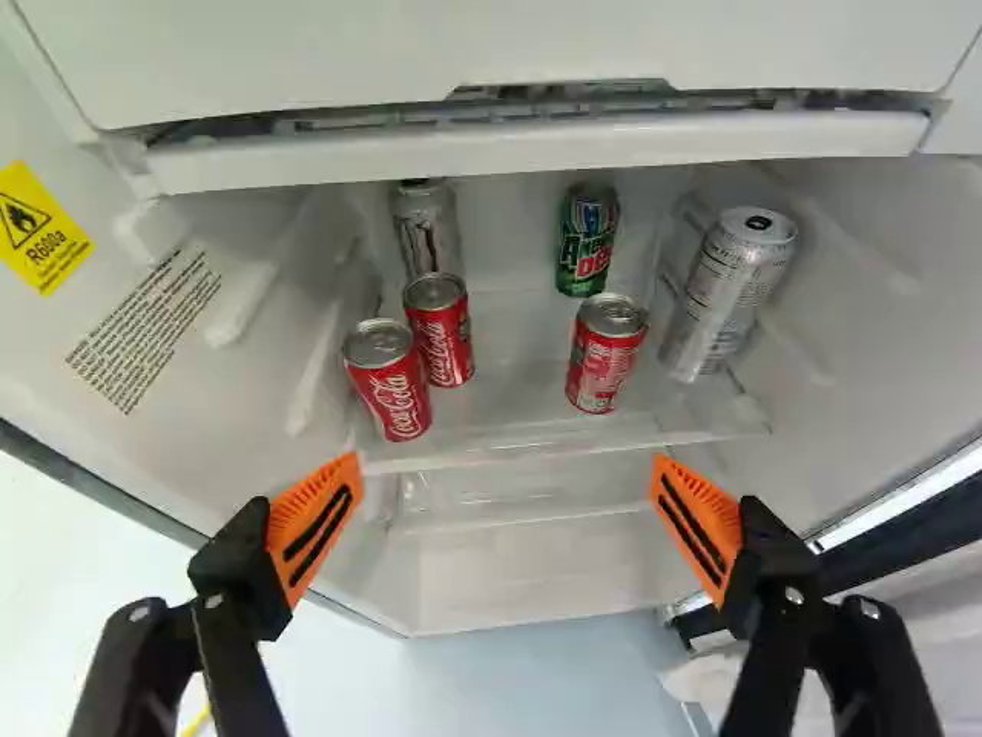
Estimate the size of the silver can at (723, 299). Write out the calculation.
Actual size ≈ 16.1 cm
Opposite edges: (685, 381), (765, 210)
Size in the image = sqrt((765 - 685)^2 + (381 - 210)^2) = 189 px
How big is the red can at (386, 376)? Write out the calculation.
Actual size ≈ 11.2 cm
Opposite edges: (368, 319), (408, 440)
Size in the image = sqrt((408 - 368)^2 + (440 - 319)^2) = 127 px
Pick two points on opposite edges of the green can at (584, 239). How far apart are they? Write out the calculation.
Actual size ≈ 5.8 cm
Opposite edges: (560, 238), (612, 242)
Size in the image = sqrt((612 - 560)^2 + (242 - 238)^2) = 52 px
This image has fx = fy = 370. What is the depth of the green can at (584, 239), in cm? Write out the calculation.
Depth = focal length * actual size / size in the image = 370 * 5.8 / 52 = 41.3 cm
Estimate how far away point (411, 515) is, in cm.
49.2
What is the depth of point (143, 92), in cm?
11.5
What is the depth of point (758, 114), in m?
0.15
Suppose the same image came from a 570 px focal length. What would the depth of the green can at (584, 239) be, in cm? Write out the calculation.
Depth = focal length * actual size / size in the image = 570 * 5.8 / 52 = 63.6 cm
